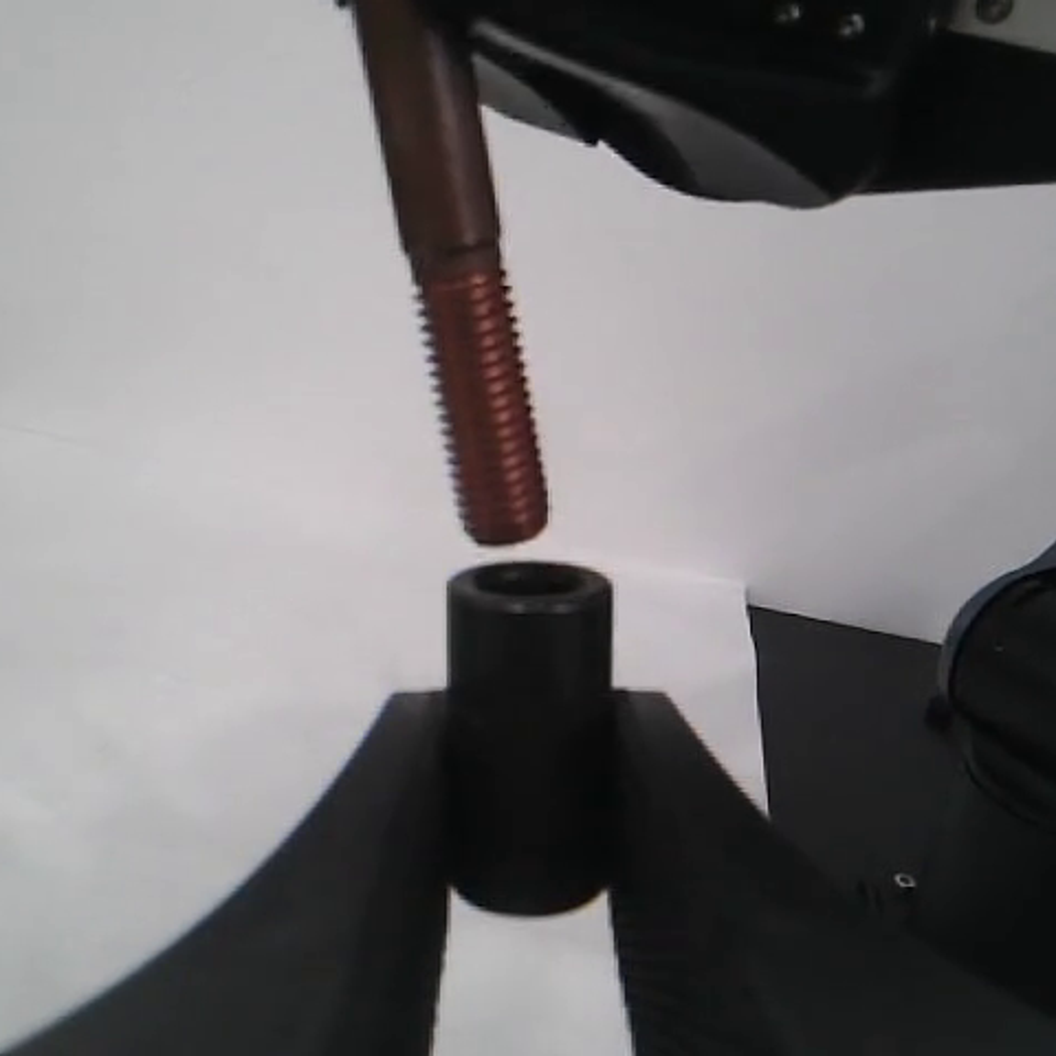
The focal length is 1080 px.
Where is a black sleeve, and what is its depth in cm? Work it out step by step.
Pixel: (526, 729)
Edge pixels: (530, 562), (530, 914)
Apparent size = 914 - 562 = 352 px
Actual size ≈ 3.6 cm
Depth = focal length · actual size / apparent size = 1080 · 3.6 / 352 = 11.0 cm
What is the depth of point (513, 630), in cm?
10.5
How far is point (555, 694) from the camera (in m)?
0.105
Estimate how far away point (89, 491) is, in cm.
74.2
